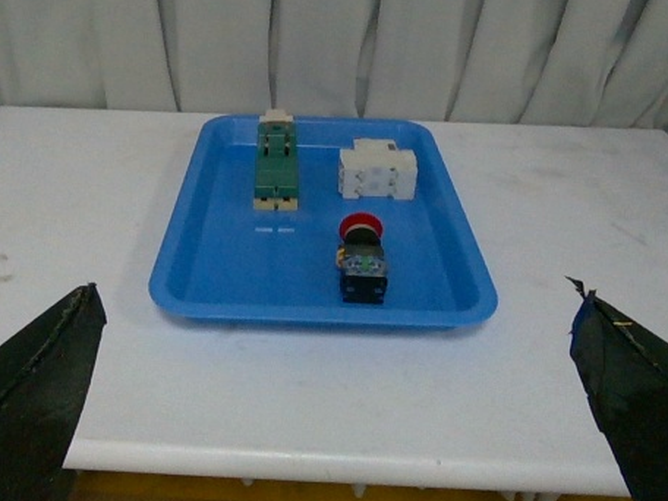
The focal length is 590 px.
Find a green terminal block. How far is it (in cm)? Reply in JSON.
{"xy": [276, 148], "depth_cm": 61.0}
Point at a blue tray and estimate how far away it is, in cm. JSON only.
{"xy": [238, 262], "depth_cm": 50.5}
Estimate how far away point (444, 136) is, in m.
0.715
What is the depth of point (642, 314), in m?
0.463
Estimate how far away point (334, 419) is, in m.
0.375
